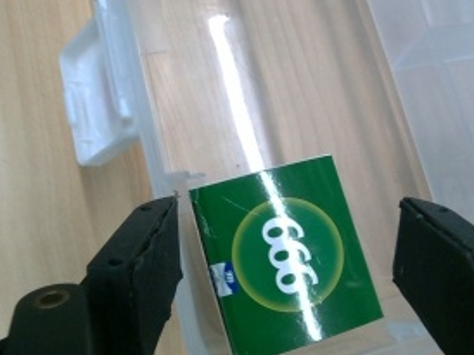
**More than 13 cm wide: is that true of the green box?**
no

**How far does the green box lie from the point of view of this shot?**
17.6 cm

